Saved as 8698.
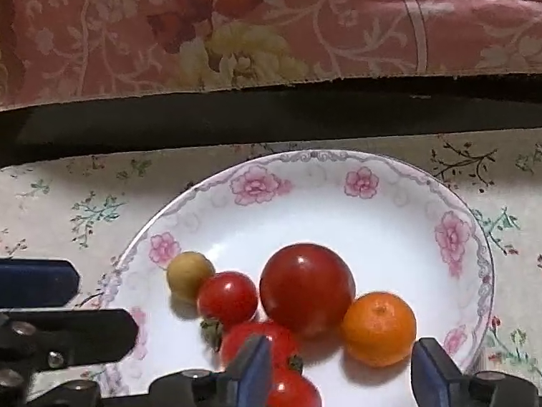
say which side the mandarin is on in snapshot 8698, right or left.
Right
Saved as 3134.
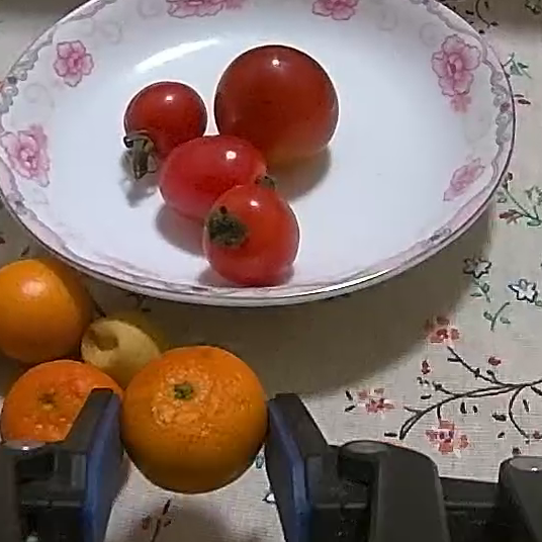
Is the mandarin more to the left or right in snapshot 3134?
Left
